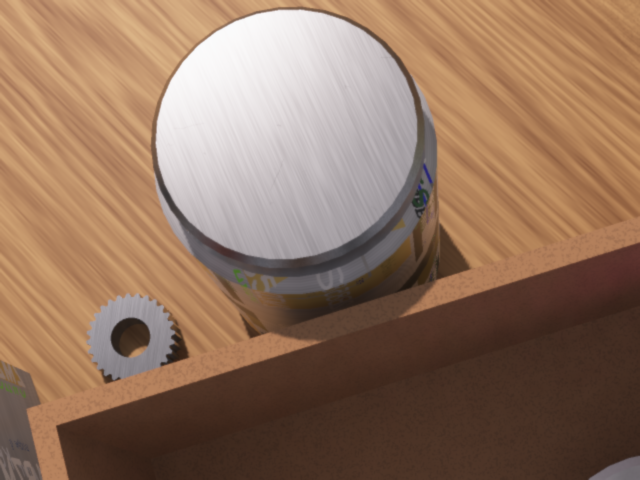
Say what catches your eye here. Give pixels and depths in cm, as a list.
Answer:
- gear (119, 322): 47.0 cm

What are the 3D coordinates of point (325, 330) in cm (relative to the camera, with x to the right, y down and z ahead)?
(0.2, 2.5, 35.2)

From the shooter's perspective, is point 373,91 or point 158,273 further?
point 158,273

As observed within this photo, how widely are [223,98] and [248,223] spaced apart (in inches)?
1.45

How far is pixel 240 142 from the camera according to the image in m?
0.34

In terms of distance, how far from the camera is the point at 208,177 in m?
0.34

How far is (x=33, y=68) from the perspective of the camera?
513mm

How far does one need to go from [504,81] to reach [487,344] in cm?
11.1

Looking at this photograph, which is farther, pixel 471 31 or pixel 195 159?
pixel 471 31

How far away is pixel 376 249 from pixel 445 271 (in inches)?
5.07

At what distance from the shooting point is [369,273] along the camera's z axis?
35.5cm

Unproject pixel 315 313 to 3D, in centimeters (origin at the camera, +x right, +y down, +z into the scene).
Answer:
(-0.1, 2.2, 38.1)

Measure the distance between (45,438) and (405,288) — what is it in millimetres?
125

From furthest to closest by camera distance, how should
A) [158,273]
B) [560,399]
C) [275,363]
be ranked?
[158,273] > [560,399] > [275,363]

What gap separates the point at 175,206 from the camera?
34.2 cm

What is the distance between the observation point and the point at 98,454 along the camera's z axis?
0.39 metres

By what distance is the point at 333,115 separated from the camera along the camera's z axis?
34.4cm

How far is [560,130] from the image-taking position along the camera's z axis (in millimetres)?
484
